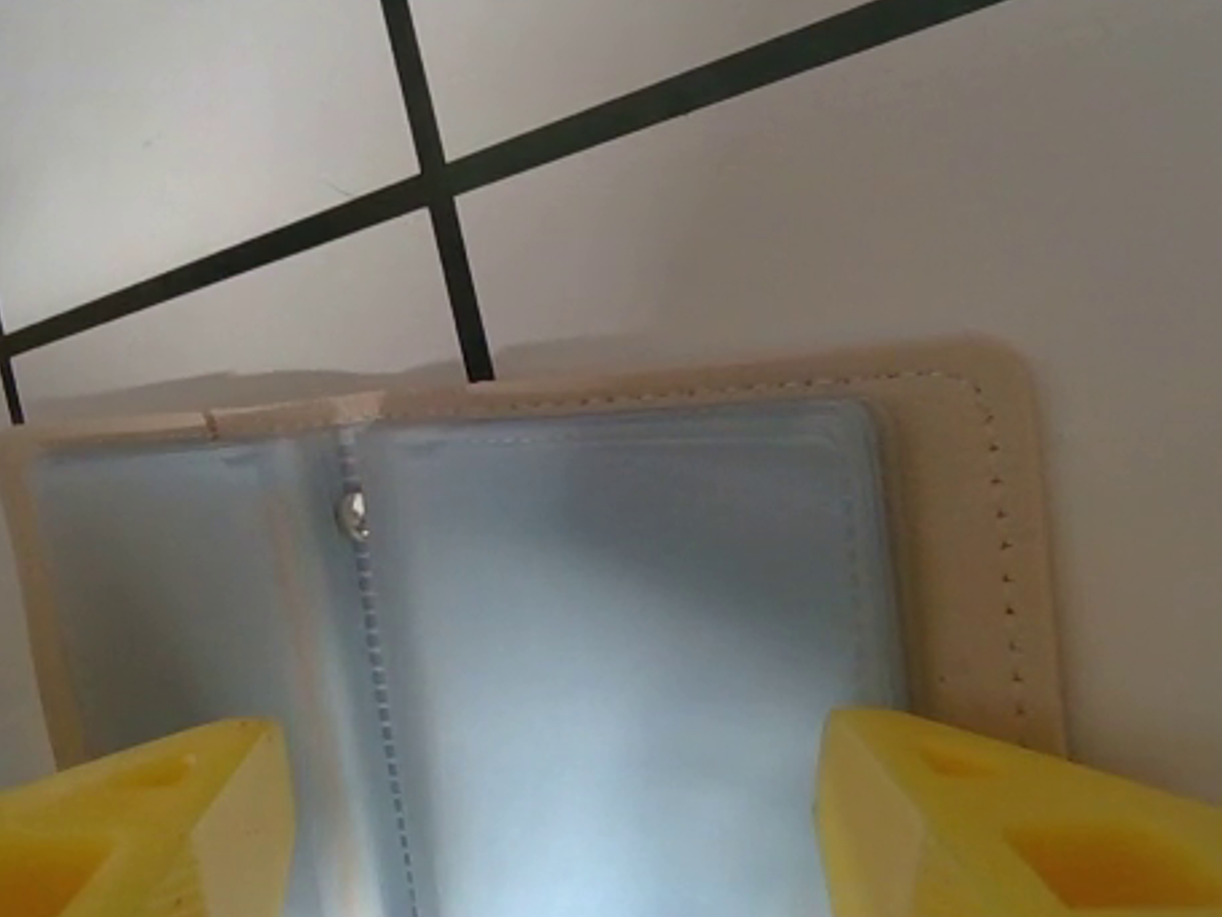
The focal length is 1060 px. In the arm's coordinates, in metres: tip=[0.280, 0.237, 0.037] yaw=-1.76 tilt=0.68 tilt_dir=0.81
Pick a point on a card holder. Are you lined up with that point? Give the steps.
Card holder: pixel (612, 636)
Going straight down, the gripper lands at: (657, 693)
Error right in the image ≈ -0.005 m
Error up in the image ≈ 0.005 m
Image right, in the arm's axes = (cos(yaw), sin(yaw)) = (cos(-1.76), sin(-1.76)) = (-0.188, -0.982)
Image up, in the arm's axes = (-sin(yaw), cos(yaw)) = (0.982, -0.188)
Move = error right × image right + error up × image up = -0.005 × (-0.188, -0.982) + 0.005 × (0.982, -0.188) = (0.006, 0.004) m
Goal = tip + move = (0.280, 0.237) + (0.006, 0.004) = (0.286, 0.241) m
Length of the move = √(0.006² + 0.004²) = 0.007 m
Lined up (within 0.02 m)? 0.007 < 0.02, so yes
